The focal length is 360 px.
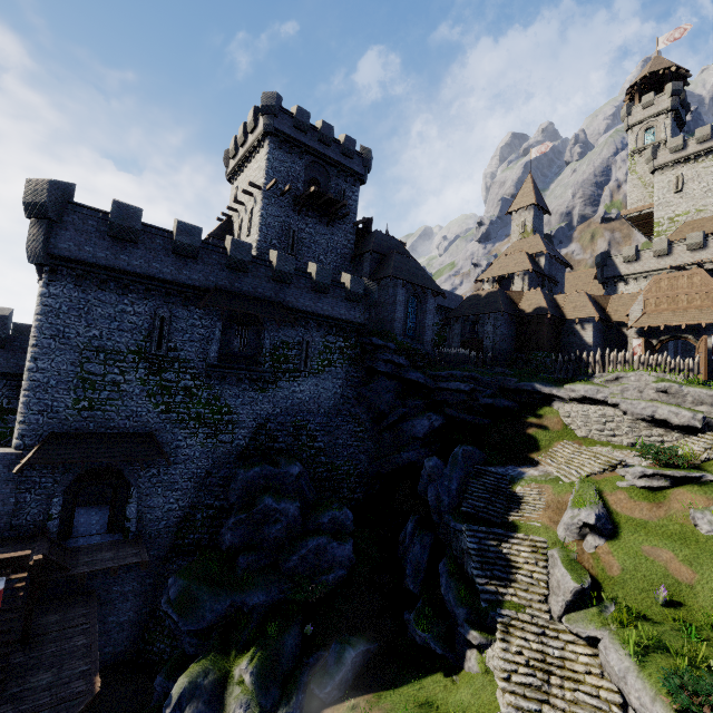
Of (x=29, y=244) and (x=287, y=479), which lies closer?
(x=29, y=244)

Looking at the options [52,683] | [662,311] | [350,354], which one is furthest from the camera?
[662,311]

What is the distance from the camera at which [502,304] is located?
3556cm

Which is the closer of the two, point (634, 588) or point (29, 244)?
point (634, 588)

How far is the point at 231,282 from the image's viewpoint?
22094 mm

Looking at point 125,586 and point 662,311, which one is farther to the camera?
point 662,311

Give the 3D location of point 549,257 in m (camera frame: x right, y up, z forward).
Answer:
(23.18, 11.82, 42.75)

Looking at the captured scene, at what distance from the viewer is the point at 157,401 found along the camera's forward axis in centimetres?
1994

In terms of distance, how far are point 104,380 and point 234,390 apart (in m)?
6.78

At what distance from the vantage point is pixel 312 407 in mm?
25875

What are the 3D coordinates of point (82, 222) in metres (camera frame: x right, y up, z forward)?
(-13.61, 6.68, 17.73)

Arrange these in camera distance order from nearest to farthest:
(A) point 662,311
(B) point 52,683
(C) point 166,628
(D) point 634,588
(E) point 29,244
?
(B) point 52,683 → (D) point 634,588 → (E) point 29,244 → (C) point 166,628 → (A) point 662,311

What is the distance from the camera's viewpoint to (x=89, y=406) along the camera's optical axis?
59.4ft

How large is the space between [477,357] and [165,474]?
96.0 feet

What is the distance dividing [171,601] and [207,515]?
4.55 meters

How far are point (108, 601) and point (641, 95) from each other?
284ft

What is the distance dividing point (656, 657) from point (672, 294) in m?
28.7

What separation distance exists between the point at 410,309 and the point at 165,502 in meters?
23.6

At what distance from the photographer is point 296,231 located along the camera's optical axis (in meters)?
31.2

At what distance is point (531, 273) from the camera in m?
40.1

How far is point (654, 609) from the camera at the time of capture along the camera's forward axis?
1375 centimetres

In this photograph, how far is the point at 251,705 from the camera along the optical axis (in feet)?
46.8

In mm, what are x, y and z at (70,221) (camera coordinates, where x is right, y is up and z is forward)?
(-13990, 6627, 17453)
